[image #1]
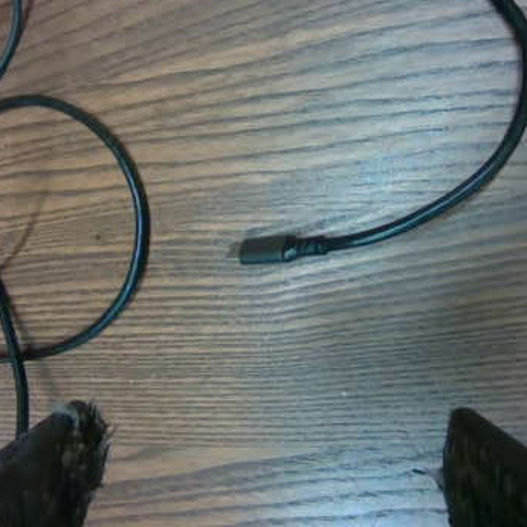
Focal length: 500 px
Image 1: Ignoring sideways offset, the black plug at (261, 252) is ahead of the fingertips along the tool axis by 4 inches.
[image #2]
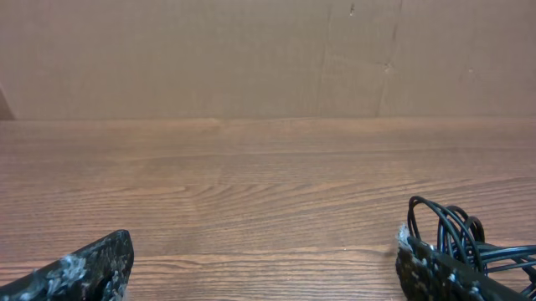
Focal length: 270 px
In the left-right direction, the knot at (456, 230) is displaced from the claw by 6 inches to the right.
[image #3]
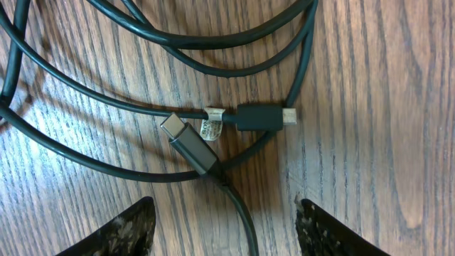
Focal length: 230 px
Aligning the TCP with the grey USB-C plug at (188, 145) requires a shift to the left.
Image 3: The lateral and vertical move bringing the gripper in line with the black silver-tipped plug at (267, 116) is 1 inch to the right and 1 inch up.
